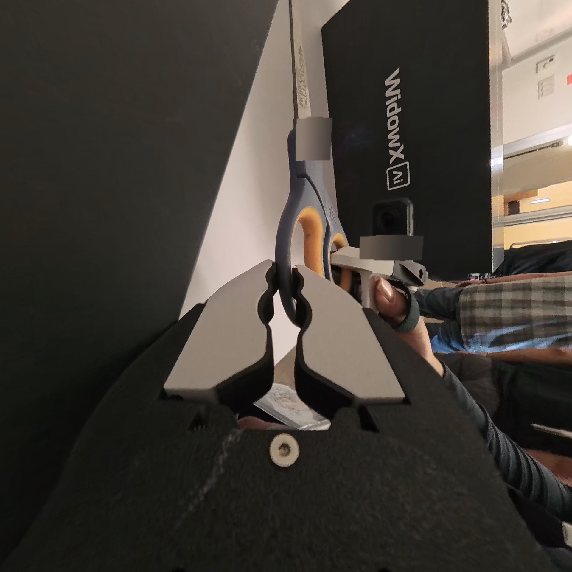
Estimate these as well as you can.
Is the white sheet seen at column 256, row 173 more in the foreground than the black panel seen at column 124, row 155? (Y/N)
N
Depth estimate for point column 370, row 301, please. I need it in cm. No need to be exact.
The distance from the camera to point column 370, row 301 is 18 centimeters.
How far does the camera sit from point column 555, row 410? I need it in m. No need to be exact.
The range from the camera to point column 555, row 410 is 0.81 meters.
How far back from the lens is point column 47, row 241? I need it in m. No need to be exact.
The distance between the lens and point column 47, row 241 is 0.06 meters.
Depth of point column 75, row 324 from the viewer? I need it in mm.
Seen from the camera, point column 75, row 324 lies at a depth of 66 millimeters.
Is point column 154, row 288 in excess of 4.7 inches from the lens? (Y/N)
N
